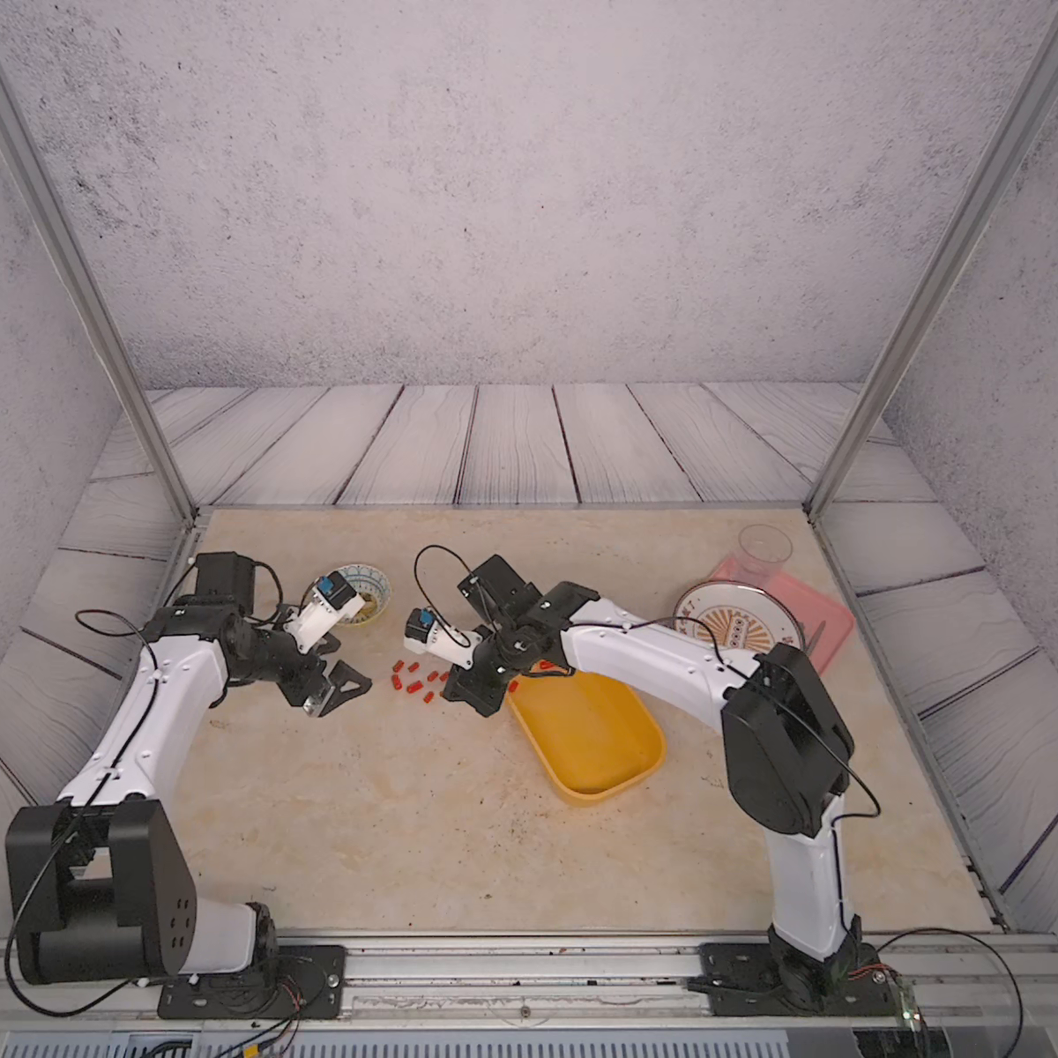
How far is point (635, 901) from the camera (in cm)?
80.6
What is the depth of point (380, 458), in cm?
119.3
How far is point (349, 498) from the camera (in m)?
1.265
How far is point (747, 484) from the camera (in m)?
1.249
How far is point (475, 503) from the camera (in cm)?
127.3
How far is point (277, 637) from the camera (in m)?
0.730
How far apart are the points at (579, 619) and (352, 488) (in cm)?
70.5
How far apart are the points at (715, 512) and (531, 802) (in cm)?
65.9
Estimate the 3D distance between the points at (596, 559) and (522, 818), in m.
0.472
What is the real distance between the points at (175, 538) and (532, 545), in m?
0.672
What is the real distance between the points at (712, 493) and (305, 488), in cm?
77.0
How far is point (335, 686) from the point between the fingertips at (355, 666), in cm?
9.8
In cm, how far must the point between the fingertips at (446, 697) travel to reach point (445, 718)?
10.0
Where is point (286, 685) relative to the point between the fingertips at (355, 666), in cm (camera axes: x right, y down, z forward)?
-6.6, 0.8, -7.9
